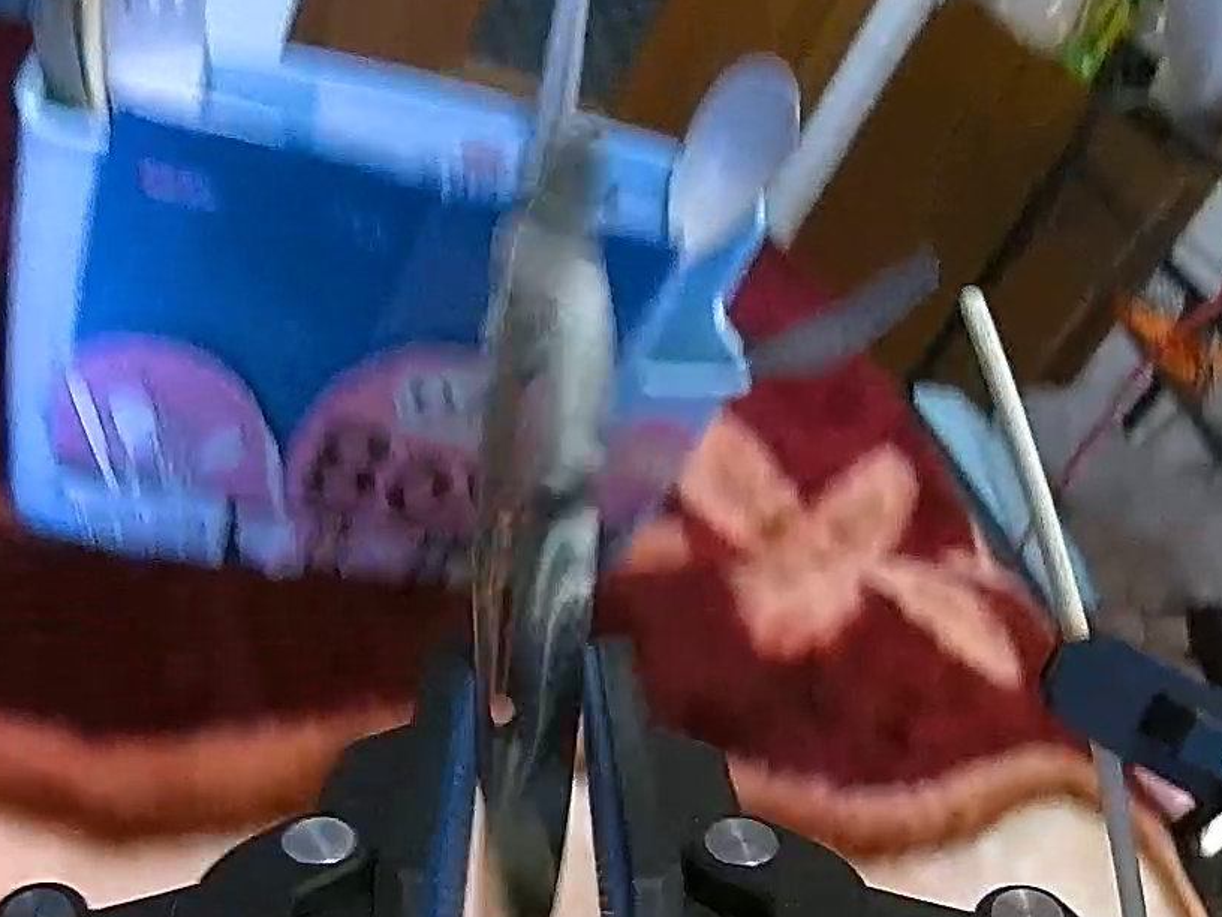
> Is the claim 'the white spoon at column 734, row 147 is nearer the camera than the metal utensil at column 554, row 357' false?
yes
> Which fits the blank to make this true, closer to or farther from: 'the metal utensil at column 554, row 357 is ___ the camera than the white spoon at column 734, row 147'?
closer to
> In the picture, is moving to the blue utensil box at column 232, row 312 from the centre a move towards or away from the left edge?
towards
